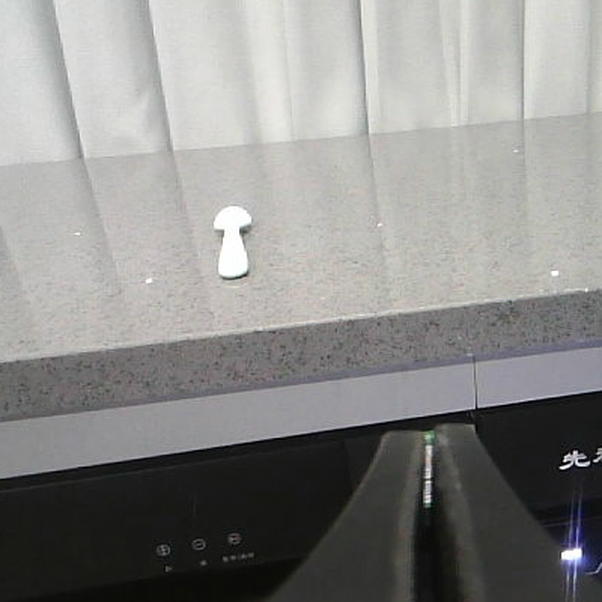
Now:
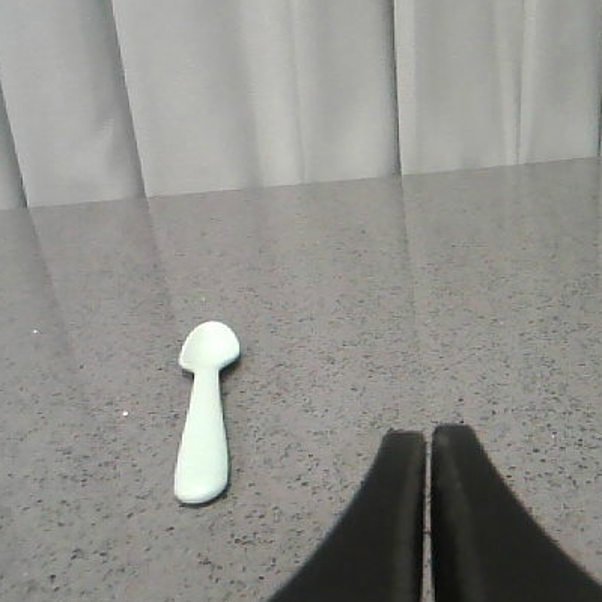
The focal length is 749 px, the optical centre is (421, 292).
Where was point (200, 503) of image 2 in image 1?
[234, 277]
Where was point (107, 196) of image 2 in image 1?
[143, 150]
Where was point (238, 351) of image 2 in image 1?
[250, 221]
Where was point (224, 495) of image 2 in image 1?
[247, 275]
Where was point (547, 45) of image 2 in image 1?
[478, 34]
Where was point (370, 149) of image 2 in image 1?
[345, 115]
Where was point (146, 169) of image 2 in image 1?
[174, 129]
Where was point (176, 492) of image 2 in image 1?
[221, 274]
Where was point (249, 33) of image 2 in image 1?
[251, 25]
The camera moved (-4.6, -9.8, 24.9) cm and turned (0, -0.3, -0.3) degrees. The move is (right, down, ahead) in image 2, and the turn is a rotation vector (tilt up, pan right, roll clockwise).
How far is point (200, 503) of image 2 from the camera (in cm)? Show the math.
Same point in image 1: (234, 277)
Lens distortion: small
Corrected for the turn = (234, 277) rotated by (0, 0.3, 0.3) degrees = (238, 276)
Disparity in y = 276 - 503 = -227 px
Pixels from centre = 276 - 292 = -16 px
Depth = (focal length * move down - pixels from centre * move ahead) / disparity = (749 * (-9.8) - (-16) * 24.9) / (-227) = (-7340.2 - (-398.4)) / (-227) = -6941.8 / (-227) = 30.6 cm
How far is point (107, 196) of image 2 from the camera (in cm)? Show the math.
Same point in image 1: (143, 150)
Lens distortion: small
Corrected for the turn = (143, 150) rotated by (0, 0.3, 0.3) degrees = (148, 149)
Disparity in y = 149 - 196 = -47 px
Pixels from centre = 149 - 292 = -143 px
Depth = (focal length * move down - pixels from centre * move ahead) / disparity = (749 * (-9.8) - (-143) * 24.9) / (-47) = (-7340.2 - (-3560.7)) / (-47) = -3779.5 / (-47) = 80.4 cm
